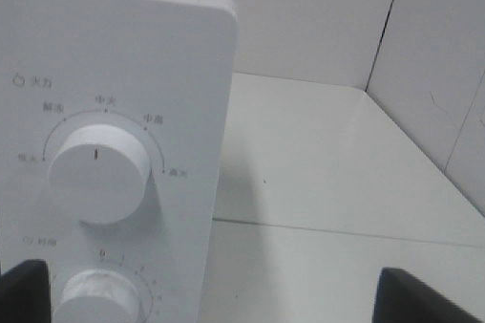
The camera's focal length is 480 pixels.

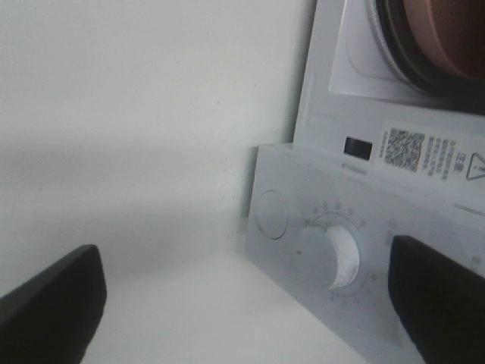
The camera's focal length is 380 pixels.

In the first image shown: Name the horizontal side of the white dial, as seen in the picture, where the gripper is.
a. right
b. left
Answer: a.
